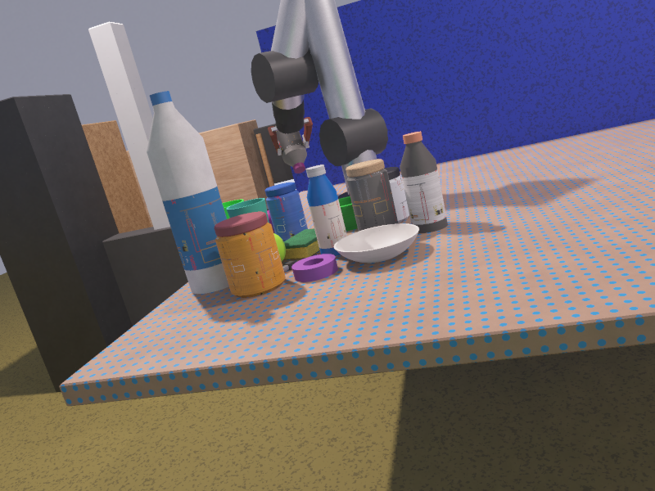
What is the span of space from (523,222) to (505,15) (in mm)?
856

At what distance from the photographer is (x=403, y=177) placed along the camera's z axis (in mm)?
873

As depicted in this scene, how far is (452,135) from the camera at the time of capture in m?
1.531

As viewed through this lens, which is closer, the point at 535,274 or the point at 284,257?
the point at 535,274

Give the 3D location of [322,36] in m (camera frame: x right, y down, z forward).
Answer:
(-0.009, -0.429, 1.096)

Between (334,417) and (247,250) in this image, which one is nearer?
(247,250)

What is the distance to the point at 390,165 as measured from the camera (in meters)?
1.593

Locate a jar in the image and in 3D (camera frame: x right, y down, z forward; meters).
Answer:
[249,254], at (-0.109, 0.013, 0.749)

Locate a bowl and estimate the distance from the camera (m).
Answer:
(377, 240), 0.858 m

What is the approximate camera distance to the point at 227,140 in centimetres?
272.1

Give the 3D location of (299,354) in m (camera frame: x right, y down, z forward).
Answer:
(-0.029, 0.112, 0.550)

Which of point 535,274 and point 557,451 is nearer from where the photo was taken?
point 535,274

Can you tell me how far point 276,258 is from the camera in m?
0.777

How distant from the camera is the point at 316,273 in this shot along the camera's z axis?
0.771 metres

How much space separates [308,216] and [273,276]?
0.500 m

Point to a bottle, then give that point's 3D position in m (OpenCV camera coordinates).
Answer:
[422, 186], at (0.151, -0.095, 0.855)

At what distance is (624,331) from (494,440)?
95.5cm

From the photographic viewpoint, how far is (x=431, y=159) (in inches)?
33.65

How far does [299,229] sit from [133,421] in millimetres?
1208

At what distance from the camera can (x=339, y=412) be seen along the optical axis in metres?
1.608
